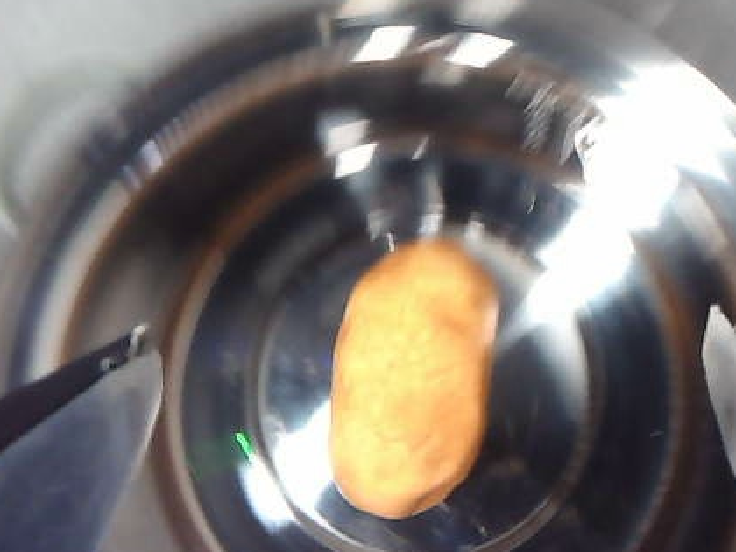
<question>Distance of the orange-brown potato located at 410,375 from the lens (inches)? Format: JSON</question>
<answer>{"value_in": 9.5}</answer>
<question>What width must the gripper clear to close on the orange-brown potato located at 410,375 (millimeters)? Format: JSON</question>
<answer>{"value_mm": 51}</answer>
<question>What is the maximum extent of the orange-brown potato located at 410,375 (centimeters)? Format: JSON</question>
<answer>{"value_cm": 9.0}</answer>
